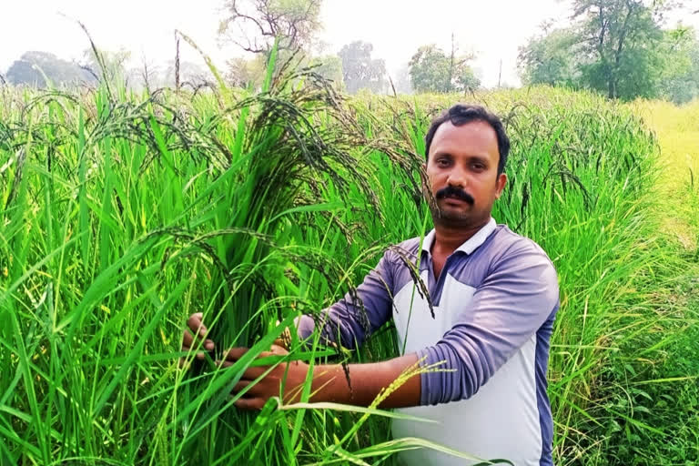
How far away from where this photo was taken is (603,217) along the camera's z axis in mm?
3119

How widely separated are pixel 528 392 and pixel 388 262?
61 cm

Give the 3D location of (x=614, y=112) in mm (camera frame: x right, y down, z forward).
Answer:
(4347, -1976, 8617)

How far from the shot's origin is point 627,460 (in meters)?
2.40

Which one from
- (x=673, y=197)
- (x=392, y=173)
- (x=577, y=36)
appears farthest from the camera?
(x=577, y=36)

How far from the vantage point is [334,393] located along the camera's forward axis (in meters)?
1.08

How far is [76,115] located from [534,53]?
46.2 m

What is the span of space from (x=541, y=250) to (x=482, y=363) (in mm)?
472

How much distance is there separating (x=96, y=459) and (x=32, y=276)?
1.85 ft

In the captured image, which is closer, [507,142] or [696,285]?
[507,142]

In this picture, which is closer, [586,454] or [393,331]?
[393,331]

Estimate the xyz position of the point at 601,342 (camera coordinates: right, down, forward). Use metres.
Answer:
(1.33, 0.58, 2.79)

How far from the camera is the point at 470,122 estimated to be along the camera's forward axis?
1.74 meters

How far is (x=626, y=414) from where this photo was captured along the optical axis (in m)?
2.56

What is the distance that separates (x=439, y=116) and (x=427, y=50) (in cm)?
5087

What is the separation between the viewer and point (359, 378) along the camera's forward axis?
3.63 feet

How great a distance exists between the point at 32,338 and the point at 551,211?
100 inches

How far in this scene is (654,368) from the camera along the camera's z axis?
270cm

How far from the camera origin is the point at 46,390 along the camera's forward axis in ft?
3.28

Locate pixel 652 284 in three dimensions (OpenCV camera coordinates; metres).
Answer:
(2.15, 0.36, 3.73)

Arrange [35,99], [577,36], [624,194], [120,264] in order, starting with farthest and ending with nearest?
[577,36] → [624,194] → [35,99] → [120,264]

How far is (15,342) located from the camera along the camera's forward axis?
0.91m

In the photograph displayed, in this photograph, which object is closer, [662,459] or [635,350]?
[662,459]
